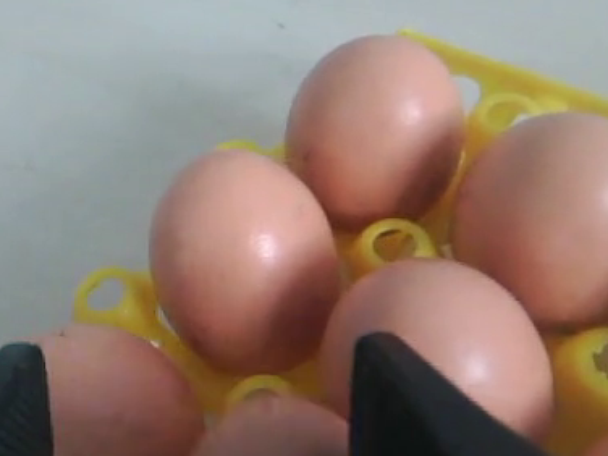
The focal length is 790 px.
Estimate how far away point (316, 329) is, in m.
0.169
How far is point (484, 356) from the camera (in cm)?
13.7
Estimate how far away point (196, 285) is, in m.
0.166
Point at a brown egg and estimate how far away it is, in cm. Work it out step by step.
Pixel: (246, 275)
Edges: (245, 151), (245, 372)
Size in the image = 372 − 151 = 221 px
True size ≈ 4.8 cm
Depth = focal length × true size ÷ size in the image = 790 × 4.8 ÷ 221 = 17.2 cm
